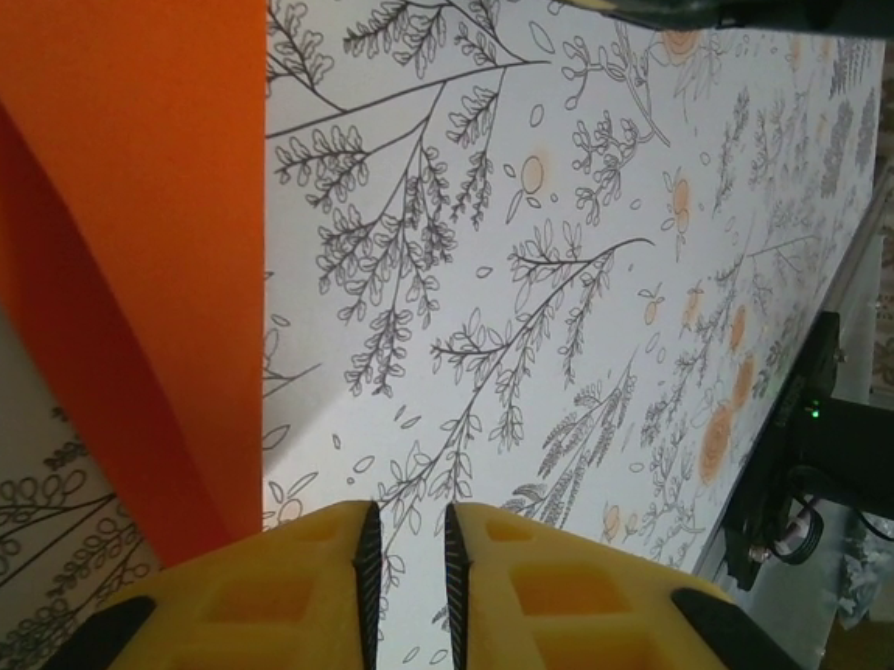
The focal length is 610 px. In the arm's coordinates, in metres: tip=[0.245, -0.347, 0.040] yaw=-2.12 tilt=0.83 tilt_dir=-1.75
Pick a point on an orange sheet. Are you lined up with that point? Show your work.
Orange sheet: pixel (118, 45)
Spot straight below the gripper: (313, 478)
Error right in the image ≈ -0.031 m
Error up in the image ≈ 0.069 m
Image right, in the arm's axes = (cos(yaw), sin(yaw)) = (cos(-2.12), sin(-2.12)) = (-0.522, -0.853)
Image up, in the arm's axes = (-sin(yaw), cos(yaw)) = (0.853, -0.522)
Move = error right · image right + error up · image up = -0.031 · (-0.522, -0.853) + 0.069 · (0.853, -0.522) = (0.075, -0.010) m
New position = tip + move = (0.245, -0.347) + (0.075, -0.010) = (0.320, -0.357) m
Distance to move = √(0.075² + (-0.010)²) = 0.076 m
Lined up (within 0.02 m)? 0.076 ≥ 0.02, so no
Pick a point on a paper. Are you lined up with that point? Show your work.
Paper: pixel (560, 224)
Spot straight below the gripper: (313, 478)
Error right in the image ≈ 0.082 m
Error up in the image ≈ 0.043 m
Image right, in the arm's axes = (cos(yaw), sin(yaw)) = (cos(-2.12), sin(-2.12)) = (-0.522, -0.853)
Image up, in the arm's axes = (-sin(yaw), cos(yaw)) = (0.853, -0.522)
Move = error right · image right + error up · image up = 0.082 · (-0.522, -0.853) + 0.043 · (0.853, -0.522) = (-0.006, -0.092) m
New position = tip + move = (0.245, -0.347) + (-0.006, -0.092) = (0.239, -0.439) m
Distance to move = √((-0.006)² + (-0.092)²) = 0.092 m
Lined up (within 0.02 m)? 0.092 ≥ 0.02, so no
